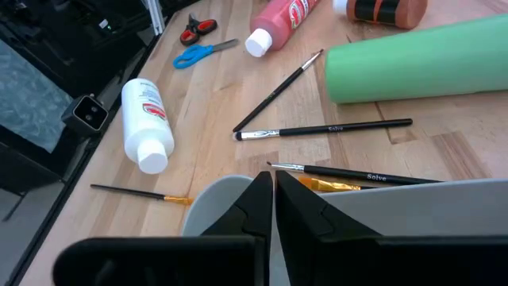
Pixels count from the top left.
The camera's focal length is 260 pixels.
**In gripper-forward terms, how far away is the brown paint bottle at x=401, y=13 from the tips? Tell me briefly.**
Estimated 7.4 in.

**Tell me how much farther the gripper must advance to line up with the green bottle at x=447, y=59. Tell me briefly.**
Close to 3.6 in.

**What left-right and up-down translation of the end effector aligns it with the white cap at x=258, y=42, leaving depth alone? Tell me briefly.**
About 0.2 in to the left and 2.4 in up.

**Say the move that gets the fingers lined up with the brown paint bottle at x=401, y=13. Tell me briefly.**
Correction is 5.3 in to the right and 3.5 in up.

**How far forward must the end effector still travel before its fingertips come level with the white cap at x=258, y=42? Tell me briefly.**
I'd say 9.6 in.

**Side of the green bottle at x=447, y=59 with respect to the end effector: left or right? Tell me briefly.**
Right, no doubt.

